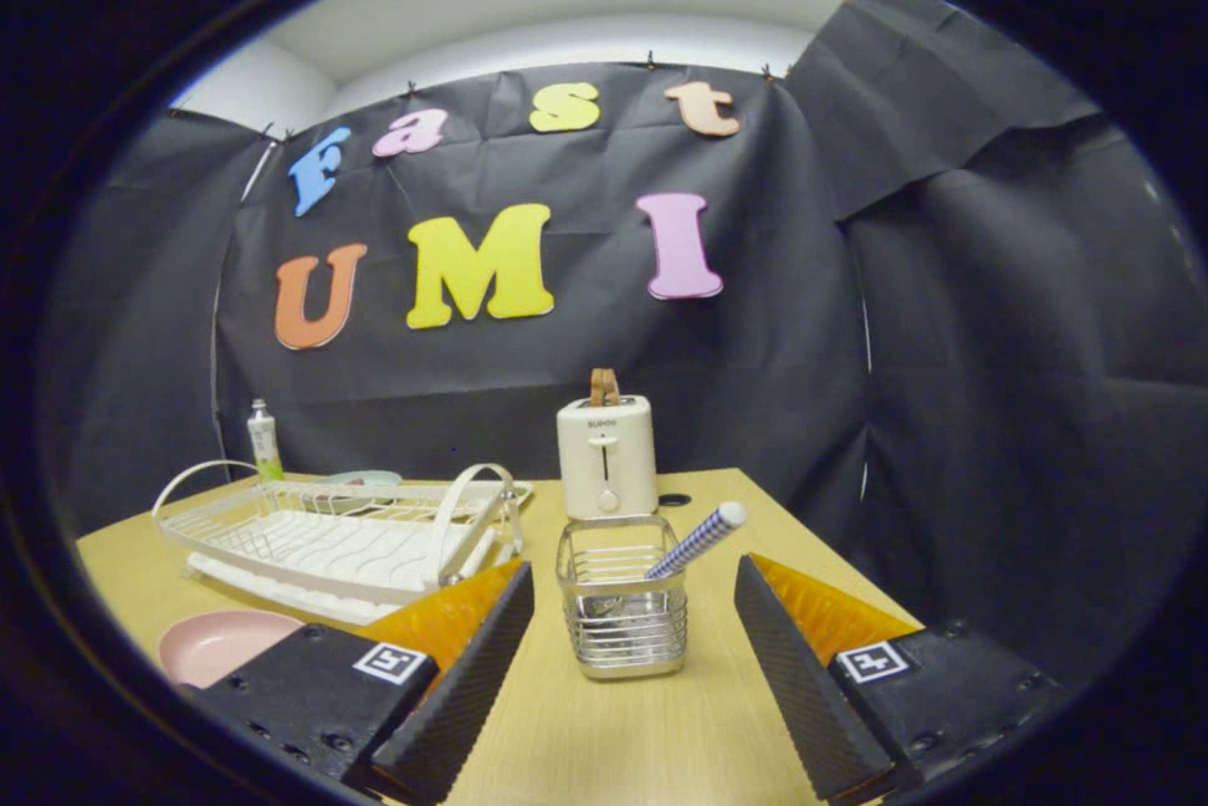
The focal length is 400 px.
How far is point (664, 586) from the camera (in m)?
0.190
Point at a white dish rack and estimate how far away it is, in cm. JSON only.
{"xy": [332, 549], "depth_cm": 31.7}
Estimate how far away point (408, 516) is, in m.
0.493
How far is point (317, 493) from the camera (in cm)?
40.2
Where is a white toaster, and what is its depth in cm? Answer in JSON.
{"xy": [603, 433], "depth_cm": 46.3}
